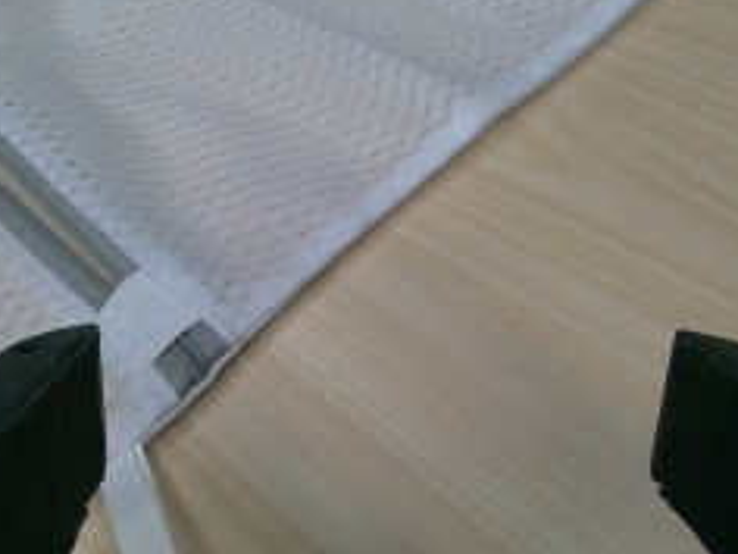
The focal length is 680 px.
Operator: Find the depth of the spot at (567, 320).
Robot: 0.177 m or so.
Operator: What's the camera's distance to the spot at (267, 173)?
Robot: Looks like 0.203 m.
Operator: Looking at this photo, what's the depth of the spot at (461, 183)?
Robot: 0.203 m, roughly.
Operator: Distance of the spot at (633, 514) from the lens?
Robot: I'd say 0.150 m.
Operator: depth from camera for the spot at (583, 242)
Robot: The spot at (583, 242) sits about 0.191 m away.
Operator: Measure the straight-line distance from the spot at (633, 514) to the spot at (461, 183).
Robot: Best guess: 0.100 m.
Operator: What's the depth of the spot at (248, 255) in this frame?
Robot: About 0.186 m.
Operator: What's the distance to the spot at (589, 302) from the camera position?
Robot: It's 0.180 m away.
